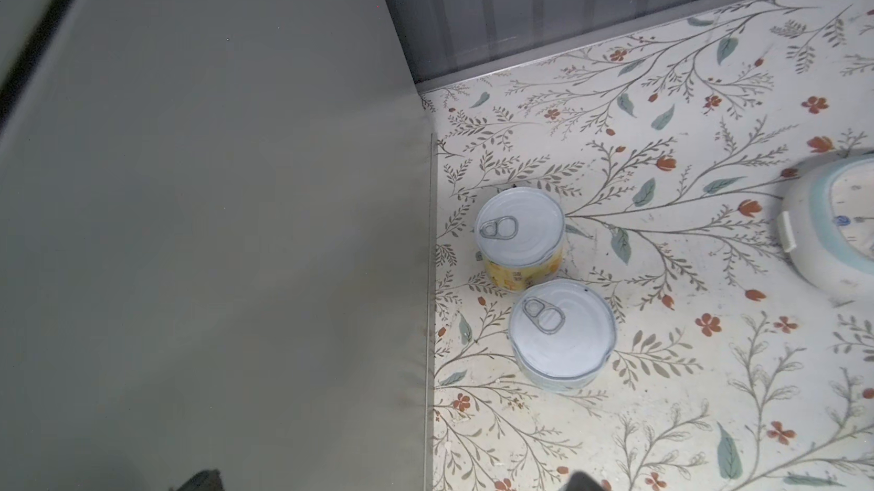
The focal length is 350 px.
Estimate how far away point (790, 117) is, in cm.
31.3
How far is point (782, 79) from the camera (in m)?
0.33
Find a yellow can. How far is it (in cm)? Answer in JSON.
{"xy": [520, 221], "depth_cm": 31.2}
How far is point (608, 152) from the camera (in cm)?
36.6
